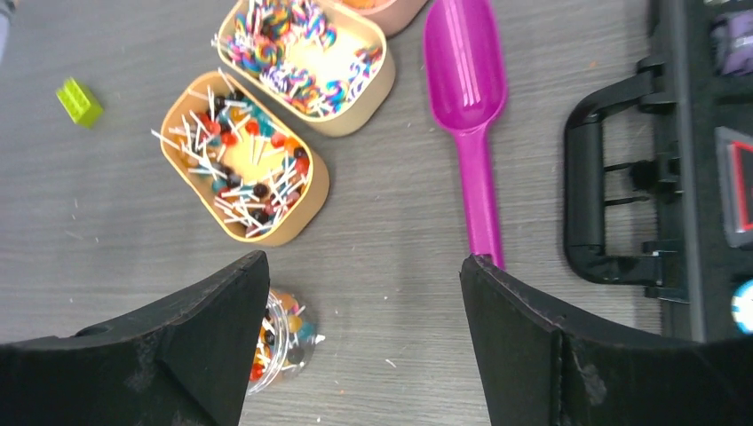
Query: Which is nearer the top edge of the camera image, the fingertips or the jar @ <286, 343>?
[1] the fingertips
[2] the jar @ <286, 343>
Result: [1]
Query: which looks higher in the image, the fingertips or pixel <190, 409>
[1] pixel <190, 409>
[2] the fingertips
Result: [2]
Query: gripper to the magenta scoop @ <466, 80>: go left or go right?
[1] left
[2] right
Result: [2]
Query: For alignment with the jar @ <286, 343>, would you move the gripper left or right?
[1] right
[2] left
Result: [2]
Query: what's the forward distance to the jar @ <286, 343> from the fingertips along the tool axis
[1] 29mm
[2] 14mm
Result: [1]
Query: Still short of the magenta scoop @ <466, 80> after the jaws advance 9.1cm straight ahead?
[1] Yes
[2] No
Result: [1]
